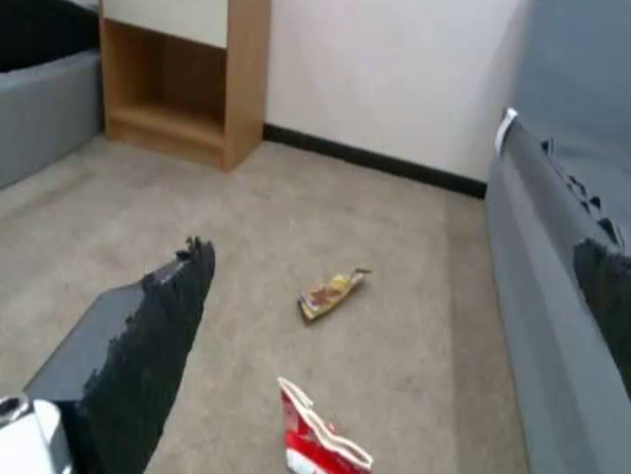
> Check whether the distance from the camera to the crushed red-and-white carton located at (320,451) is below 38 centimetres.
no
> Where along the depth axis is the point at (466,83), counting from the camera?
145 centimetres
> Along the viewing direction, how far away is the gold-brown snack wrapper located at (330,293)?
94 centimetres
